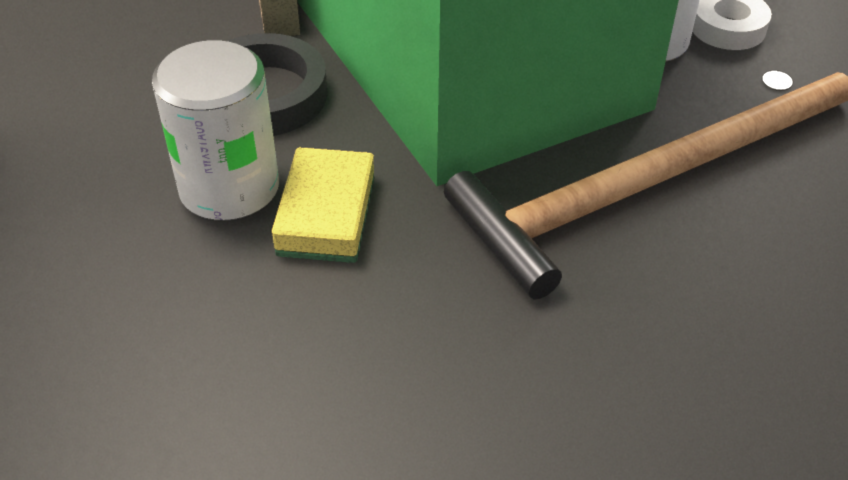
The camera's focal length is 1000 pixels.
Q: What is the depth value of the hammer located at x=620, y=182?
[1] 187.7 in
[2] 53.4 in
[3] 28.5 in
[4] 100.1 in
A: 3
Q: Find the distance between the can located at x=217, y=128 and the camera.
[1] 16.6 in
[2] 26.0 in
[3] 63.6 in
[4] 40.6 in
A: 2
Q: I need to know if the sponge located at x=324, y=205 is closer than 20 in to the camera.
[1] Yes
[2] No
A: 2
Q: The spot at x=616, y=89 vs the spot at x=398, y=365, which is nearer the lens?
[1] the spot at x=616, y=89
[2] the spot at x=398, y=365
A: 2
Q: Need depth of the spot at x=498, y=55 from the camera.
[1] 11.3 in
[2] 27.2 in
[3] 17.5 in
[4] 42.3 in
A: 2
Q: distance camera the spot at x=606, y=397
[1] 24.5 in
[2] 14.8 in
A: 1
